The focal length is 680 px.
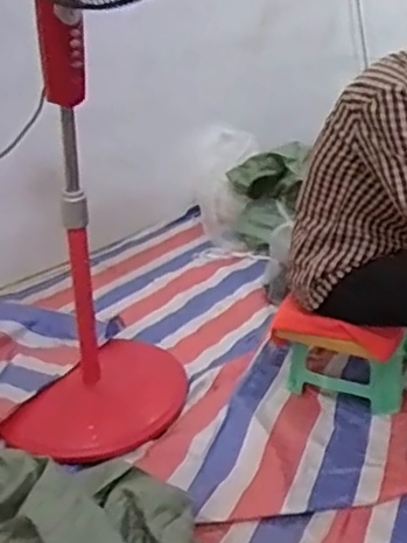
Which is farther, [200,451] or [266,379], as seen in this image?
[266,379]

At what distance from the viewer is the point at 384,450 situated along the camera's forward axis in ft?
4.388

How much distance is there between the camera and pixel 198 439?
1423mm

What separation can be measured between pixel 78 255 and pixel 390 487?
2.460 feet

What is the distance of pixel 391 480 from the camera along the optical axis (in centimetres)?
126.6

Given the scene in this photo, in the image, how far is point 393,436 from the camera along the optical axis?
1363 millimetres

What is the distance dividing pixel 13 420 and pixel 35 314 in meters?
0.534

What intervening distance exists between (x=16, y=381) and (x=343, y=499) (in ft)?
2.689

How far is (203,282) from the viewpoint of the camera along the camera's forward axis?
2.128 metres

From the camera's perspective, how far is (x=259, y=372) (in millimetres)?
1574

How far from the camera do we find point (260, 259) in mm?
2158

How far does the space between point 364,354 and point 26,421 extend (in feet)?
2.389

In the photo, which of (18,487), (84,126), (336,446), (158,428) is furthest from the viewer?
(84,126)

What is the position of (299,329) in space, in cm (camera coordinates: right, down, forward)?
(21.1, 12.4, 147.5)

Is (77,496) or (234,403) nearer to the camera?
(77,496)

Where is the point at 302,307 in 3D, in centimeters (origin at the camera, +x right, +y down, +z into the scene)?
(20.1, 7.0, 135.6)

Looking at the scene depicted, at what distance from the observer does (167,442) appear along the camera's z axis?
1.444 meters

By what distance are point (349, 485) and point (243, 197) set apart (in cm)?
139.8

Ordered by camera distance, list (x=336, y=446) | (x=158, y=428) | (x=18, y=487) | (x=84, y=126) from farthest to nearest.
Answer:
(x=84, y=126) > (x=158, y=428) > (x=336, y=446) > (x=18, y=487)

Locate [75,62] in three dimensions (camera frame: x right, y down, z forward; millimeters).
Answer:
(-202, -335, 1082)

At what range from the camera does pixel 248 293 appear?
200.8 centimetres

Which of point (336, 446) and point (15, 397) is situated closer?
point (336, 446)

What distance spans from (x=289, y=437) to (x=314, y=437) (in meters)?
0.050
